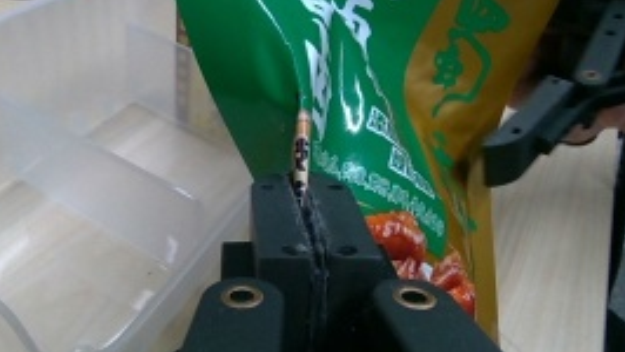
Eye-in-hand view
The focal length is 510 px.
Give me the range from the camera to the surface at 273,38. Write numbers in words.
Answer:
One hundred sixteen millimetres.
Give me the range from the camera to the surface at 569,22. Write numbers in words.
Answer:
Two hundred twenty-nine millimetres.
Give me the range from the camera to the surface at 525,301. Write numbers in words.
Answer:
Three hundred two millimetres.
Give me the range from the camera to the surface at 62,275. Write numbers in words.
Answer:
Two hundred forty millimetres.
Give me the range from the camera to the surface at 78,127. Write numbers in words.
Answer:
Three hundred eight millimetres.
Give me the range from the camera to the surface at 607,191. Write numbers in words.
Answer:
Three hundred ninety-six millimetres.
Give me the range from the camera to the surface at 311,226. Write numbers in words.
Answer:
Eighty-eight millimetres.
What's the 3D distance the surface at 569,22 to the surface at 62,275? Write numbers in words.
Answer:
Two hundred fifty-nine millimetres.
